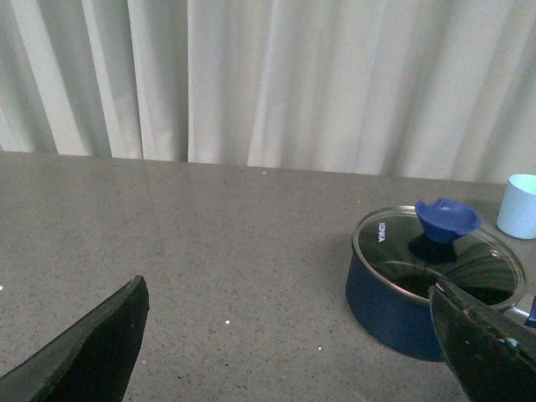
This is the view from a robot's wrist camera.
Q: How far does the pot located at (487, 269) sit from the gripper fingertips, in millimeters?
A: 345
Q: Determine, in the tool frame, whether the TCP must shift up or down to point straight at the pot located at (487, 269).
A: down
